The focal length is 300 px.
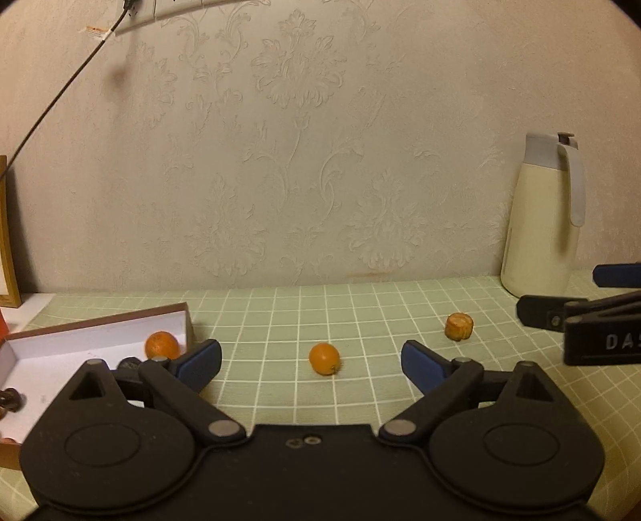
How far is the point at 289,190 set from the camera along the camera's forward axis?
450mm

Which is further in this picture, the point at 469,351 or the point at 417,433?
the point at 469,351

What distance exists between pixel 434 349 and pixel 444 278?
0.230 m

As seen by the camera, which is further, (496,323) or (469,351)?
(496,323)

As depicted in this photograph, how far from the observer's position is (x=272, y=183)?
1.461ft

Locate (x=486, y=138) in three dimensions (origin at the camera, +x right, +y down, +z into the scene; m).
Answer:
(0.294, -0.228, 0.413)

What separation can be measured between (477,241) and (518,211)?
0.110 m

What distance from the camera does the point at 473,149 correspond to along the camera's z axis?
42.2 centimetres

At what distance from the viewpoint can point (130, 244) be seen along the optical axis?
1.551 feet

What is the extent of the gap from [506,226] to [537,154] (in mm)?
170

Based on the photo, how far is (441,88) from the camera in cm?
38.3

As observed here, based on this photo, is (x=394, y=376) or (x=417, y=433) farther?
(x=394, y=376)

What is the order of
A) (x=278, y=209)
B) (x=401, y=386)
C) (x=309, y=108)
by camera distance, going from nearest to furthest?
(x=401, y=386)
(x=309, y=108)
(x=278, y=209)

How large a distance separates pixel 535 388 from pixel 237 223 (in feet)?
1.499

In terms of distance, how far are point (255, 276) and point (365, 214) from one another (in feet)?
0.692

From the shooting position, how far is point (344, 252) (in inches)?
19.36

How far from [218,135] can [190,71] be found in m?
0.125

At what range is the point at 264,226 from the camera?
471 mm

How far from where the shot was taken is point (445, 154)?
428 mm

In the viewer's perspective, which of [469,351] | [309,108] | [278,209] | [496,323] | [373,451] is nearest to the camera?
[373,451]

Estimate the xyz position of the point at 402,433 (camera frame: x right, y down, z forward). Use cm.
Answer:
(2.0, 3.6, 5.8)

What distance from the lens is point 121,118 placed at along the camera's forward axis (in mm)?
381

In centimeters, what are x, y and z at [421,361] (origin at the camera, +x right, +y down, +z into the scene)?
(4.6, 3.8, 11.8)
